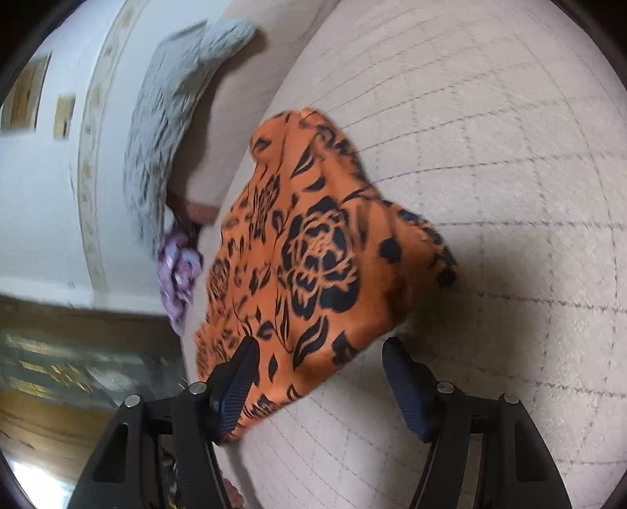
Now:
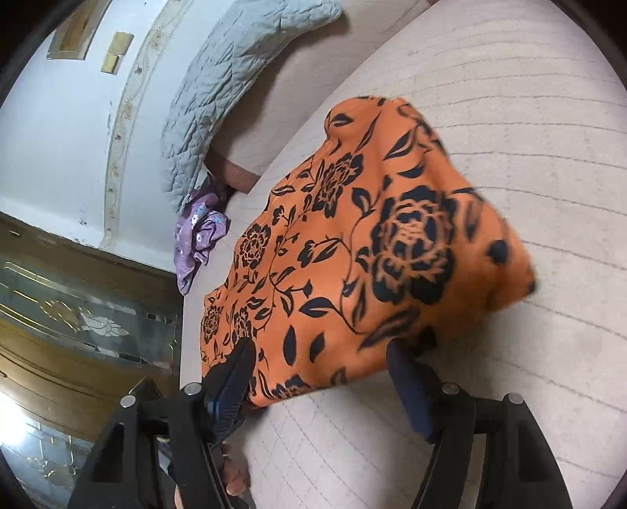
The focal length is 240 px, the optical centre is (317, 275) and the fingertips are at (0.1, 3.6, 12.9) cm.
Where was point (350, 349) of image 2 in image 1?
[290, 367]
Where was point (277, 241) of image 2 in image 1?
[235, 273]
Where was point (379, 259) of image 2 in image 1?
[292, 275]
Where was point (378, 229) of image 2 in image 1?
[287, 246]
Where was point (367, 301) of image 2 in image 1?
[289, 318]
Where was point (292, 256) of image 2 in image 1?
[245, 285]
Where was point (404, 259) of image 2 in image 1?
[316, 272]
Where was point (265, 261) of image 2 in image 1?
[229, 293]
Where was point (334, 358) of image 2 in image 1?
[285, 376]
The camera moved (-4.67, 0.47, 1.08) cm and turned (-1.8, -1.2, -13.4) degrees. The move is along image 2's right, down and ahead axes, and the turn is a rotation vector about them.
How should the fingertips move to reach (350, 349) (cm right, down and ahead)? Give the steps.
Same point in image 1: (290, 367)
Lens distortion: small
Without the rotation = (290, 367) rotated by (1.8, 1.2, 13.4) degrees = (276, 350)
Shift in x = 276 - 350 = -74 px
Pixels from centre = 276 - 317 = -41 px
Depth = (focal length * move right - pixels from centre * move ahead) / shift = (240 * (-4.67) - (-41) * 1.08) / (-74) = (-1120.8 - (-44.28)) / (-74) = -1076.52 / (-74) = 14.5 cm
Right of the camera: about 2.1 cm
Down from the camera: about 4.7 cm
From the fingertips = (right, down, depth) - fingertips = (2.1, 4.7, 14.5) - (0.1, 3.6, 12.9) = (2.0, 1.1, 1.6) cm
Between the fingers? maybe
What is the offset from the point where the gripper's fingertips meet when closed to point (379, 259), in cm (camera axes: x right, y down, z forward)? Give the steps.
Same point in image 1: (292, 275)
Lens distortion: small
Without the rotation = (292, 275) rotated by (1.8, 1.2, 13.4) degrees = (299, 262)
Shift in x = 299 - 379 = -80 px
Pixels from centre = 299 - 317 = -18 px
Depth = (focal length * move right - pixels from centre * move ahead) / shift = (240 * (-4.67) - (-18) * 1.08) / (-80) = (-1120.8 - (-19.44)) / (-80) = -1101.36 / (-80) = 13.8 cm
Right of the camera: about 3.7 cm
Down from the camera: about -1.0 cm
From the fingertips = (right, down, depth) - fingertips = (3.7, -1.0, 13.8) - (0.1, 3.6, 12.9) = (3.6, -4.6, 0.9) cm
Between the fingers? no
